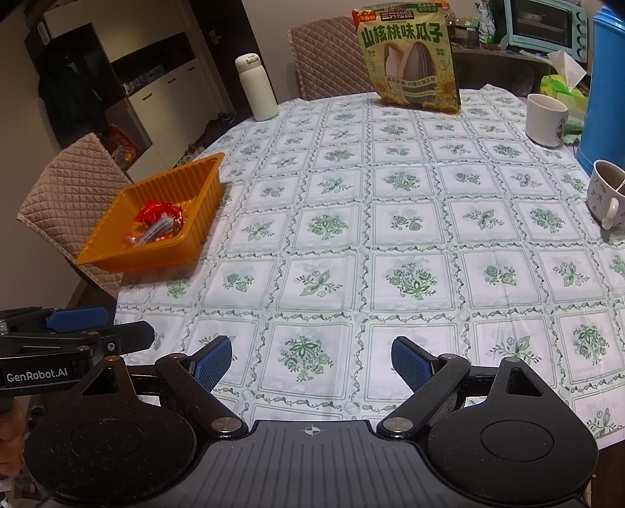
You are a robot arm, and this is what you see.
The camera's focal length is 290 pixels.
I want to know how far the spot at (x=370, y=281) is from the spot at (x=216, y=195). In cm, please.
My estimate is 30.0 centimetres.
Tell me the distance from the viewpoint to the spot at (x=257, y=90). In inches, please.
Close to 24.4 inches.
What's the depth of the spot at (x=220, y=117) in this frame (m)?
About 2.788 metres from the camera.
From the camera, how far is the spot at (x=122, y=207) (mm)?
It's about 503 millimetres away.
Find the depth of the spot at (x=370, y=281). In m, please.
Looks like 0.304 metres.
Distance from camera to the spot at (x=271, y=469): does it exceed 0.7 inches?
Yes.
